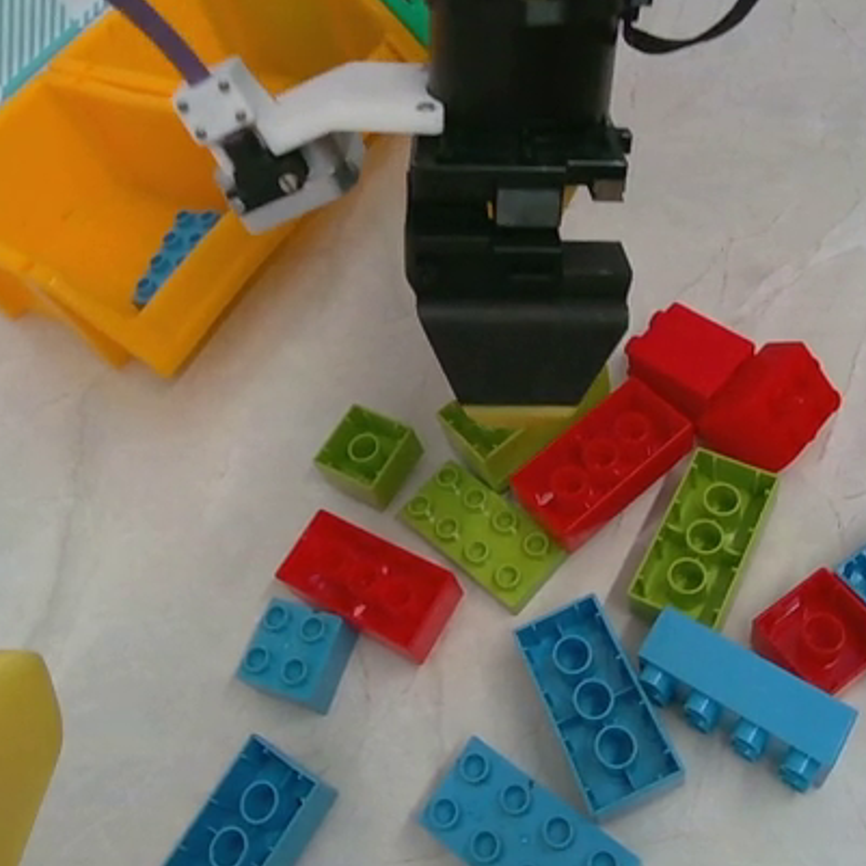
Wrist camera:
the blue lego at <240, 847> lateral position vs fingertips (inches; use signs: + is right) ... -3.0
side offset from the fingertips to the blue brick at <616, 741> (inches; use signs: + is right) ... 1.8
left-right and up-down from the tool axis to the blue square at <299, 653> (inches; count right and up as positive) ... [-2.5, -6.0]
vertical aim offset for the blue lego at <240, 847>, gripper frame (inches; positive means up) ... -7.4
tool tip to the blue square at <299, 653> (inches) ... 9.2
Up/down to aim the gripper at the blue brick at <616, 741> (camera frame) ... down
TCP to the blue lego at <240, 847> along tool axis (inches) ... 4.5
